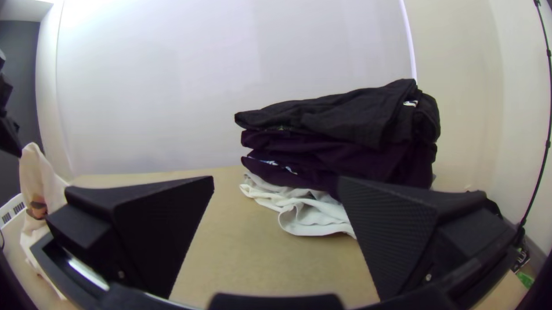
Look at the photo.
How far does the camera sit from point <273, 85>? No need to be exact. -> 627 mm
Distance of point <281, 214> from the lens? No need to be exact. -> 291 mm
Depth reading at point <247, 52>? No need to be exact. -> 588 mm
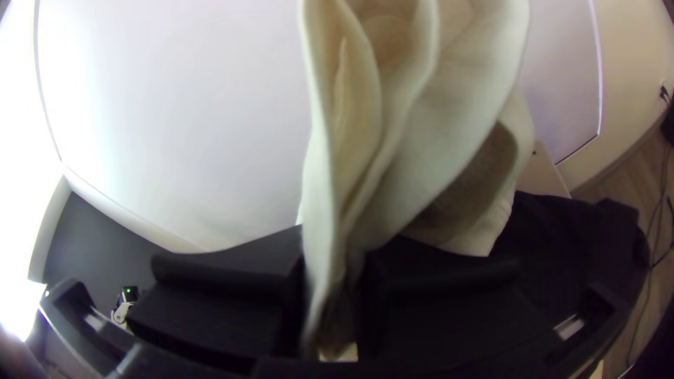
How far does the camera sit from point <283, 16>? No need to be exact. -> 321 mm
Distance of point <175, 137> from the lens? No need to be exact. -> 524 mm
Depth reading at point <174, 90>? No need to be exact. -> 418 mm
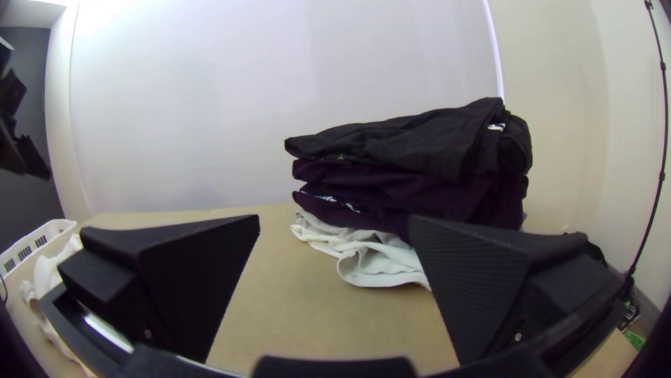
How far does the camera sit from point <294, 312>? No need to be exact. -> 228 mm
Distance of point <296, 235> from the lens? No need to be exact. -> 382 mm
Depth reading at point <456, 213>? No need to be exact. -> 205 mm
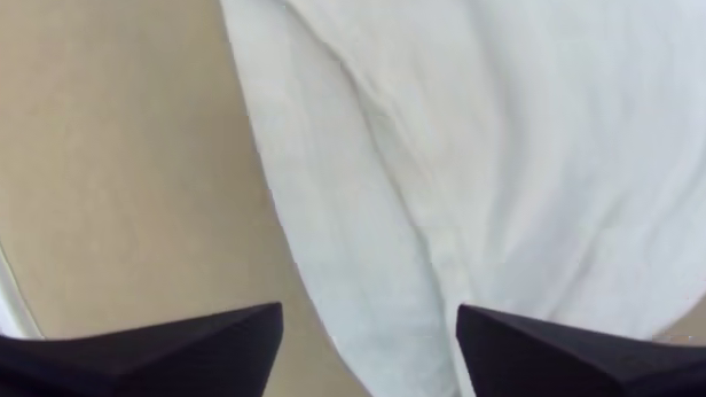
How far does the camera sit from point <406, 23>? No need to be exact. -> 172 mm
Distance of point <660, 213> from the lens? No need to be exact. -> 210 mm
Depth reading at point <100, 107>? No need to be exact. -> 166 mm
